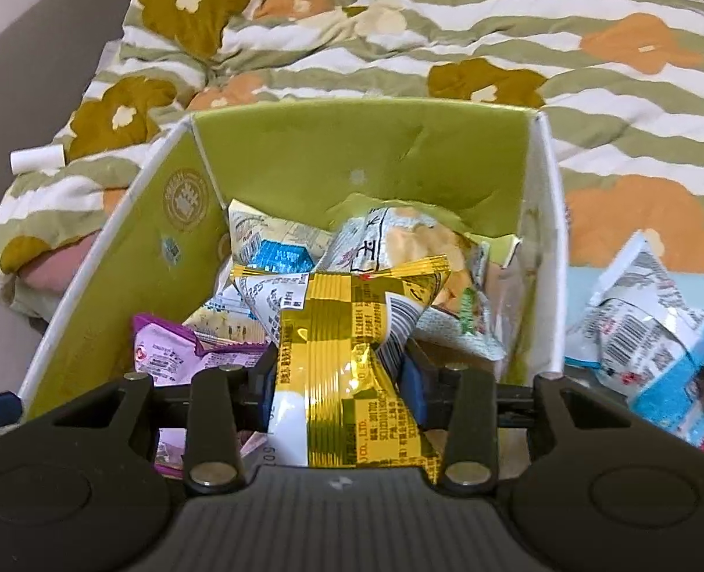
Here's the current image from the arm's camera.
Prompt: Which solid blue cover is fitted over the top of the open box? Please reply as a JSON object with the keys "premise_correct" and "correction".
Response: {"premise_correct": false, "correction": "The box has no blue cover over its top; it is open and its contents are visible."}

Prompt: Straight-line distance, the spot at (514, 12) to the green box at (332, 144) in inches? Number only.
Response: 30.9

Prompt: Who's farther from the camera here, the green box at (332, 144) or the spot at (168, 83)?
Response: spot at (168, 83)

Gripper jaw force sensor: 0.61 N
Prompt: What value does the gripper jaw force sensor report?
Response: 0.61 N

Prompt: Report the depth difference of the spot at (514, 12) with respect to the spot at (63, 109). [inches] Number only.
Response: -6.9

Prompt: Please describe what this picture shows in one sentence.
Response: A black robotic gripper holds a shiny packet above an open box containing other packaged items, with a patterned fabric surface around it and another packet lying to the right.

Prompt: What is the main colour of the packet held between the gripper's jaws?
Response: Gold or yellow.

